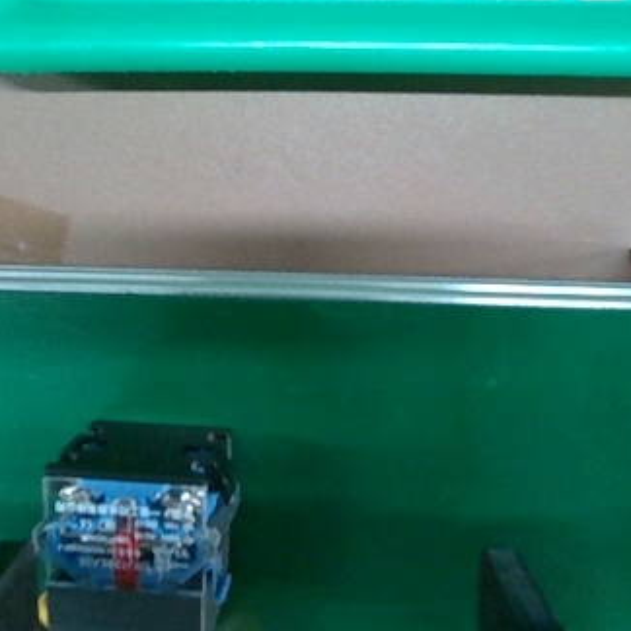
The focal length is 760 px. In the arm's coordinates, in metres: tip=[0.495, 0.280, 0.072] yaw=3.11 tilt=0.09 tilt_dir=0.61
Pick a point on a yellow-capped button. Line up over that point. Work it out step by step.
Yellow-capped button: pixel (139, 532)
Spot straight below the gripper: (270, 543)
Error right in the image: about -0.021 m
Error up in the image: about 0.017 m
Image right, in the arm's axes = (cos(yaw), sin(yaw)) = (cos(3.11), sin(3.11)) = (-1.000, 0.032)
Image up, in the arm's axes = (-sin(yaw), cos(yaw)) = (-0.032, -1.000)
Move = error right * image right + error up * image up = -0.021 * (-1.000, 0.032) + 0.017 * (-0.032, -1.000) = (0.020, -0.018) m
New position = tip + move = (0.495, 0.280) + (0.020, -0.018) = (0.515, 0.262) m
Length of the move = sqrt(0.020^2 + (-0.018)^2) = 0.027 m
Lined up already (within 0.02 m)? 0.027 >= 0.02, so no
